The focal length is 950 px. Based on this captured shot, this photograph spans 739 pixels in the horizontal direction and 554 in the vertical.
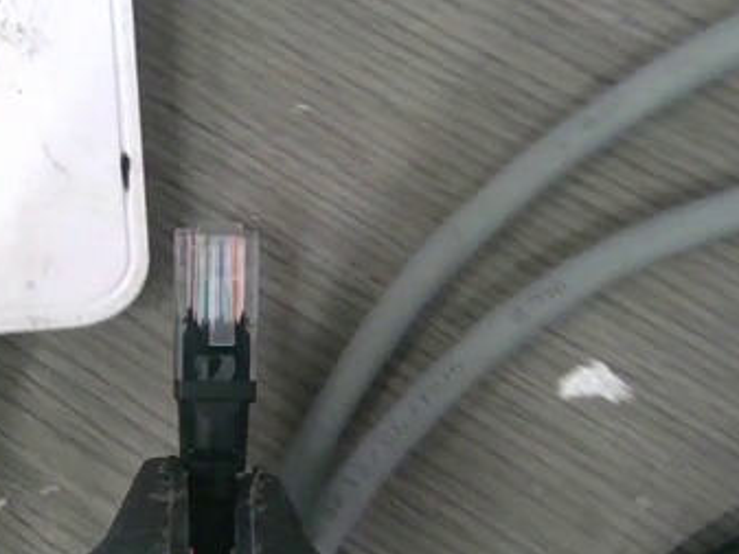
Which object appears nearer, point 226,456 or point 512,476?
point 226,456

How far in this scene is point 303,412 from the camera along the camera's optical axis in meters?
0.155

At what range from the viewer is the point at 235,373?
130 mm

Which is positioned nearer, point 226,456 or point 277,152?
point 226,456

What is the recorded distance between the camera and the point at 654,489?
14.9 centimetres

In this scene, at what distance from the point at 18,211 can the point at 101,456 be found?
1.95 inches

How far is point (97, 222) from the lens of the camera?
135 millimetres

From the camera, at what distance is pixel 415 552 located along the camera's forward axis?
153mm

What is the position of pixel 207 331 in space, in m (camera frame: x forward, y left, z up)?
(0.129, 0.023, -0.008)

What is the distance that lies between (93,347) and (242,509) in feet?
0.182

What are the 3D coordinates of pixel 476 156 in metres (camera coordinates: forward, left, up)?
(0.152, -0.016, 0.018)

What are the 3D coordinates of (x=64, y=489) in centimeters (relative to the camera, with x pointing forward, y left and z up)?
(16.0, 5.4, -3.7)

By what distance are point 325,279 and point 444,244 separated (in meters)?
0.019

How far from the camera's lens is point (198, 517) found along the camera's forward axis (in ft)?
0.386

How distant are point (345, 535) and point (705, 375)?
0.198ft

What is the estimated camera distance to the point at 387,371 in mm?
155

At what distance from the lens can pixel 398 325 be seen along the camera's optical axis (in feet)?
0.501

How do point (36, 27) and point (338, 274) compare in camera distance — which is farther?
point (338, 274)

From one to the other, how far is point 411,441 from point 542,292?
0.031 m

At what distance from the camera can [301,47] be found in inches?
6.10

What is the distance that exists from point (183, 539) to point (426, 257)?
6.5 cm
